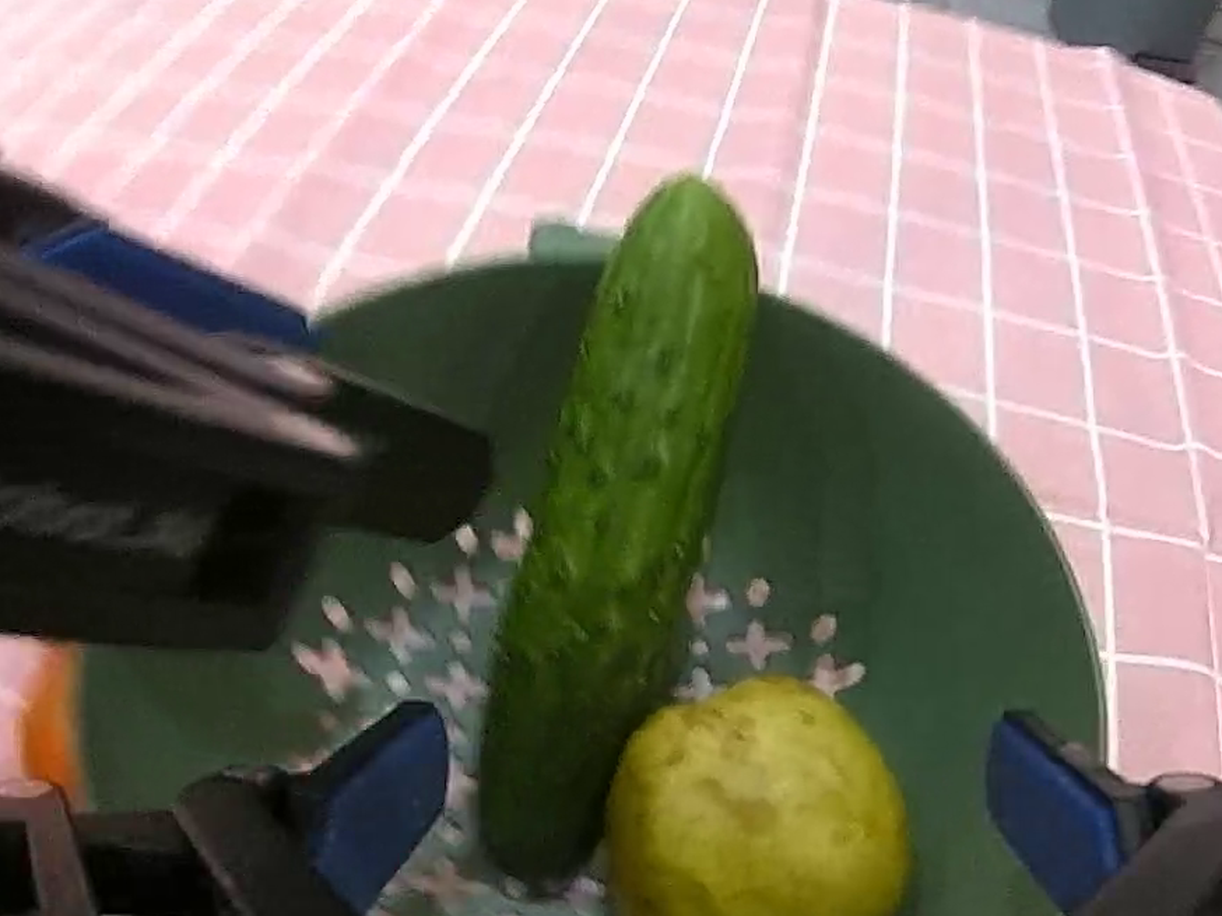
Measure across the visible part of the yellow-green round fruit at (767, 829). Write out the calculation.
Real size ~ 6.1 cm
Edge pixels: (605, 835), (907, 824)
Size in pixels = sqrt((907 - 605)**2 + (835 - 824)**2) = 302 px
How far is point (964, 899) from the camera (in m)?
0.185
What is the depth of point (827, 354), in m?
0.240
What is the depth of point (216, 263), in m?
0.340
